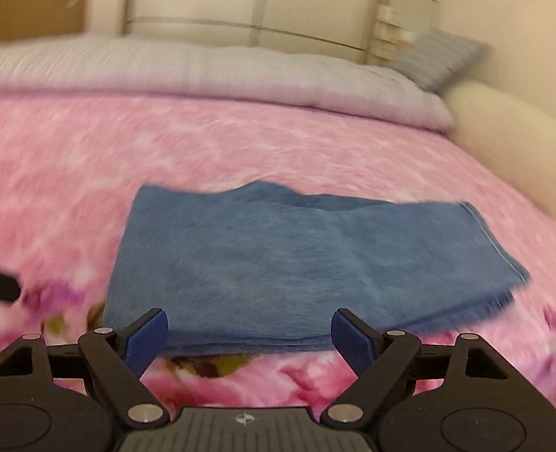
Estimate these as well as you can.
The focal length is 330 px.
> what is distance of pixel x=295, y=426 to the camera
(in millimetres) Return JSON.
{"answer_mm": 53}
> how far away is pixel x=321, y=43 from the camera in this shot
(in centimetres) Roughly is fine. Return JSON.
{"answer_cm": 217}
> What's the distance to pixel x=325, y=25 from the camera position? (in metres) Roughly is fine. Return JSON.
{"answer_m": 2.10}
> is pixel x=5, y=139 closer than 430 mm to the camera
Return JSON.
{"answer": false}
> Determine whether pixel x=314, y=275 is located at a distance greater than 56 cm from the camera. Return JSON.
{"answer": false}
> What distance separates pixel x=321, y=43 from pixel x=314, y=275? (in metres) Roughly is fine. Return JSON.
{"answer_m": 2.32}
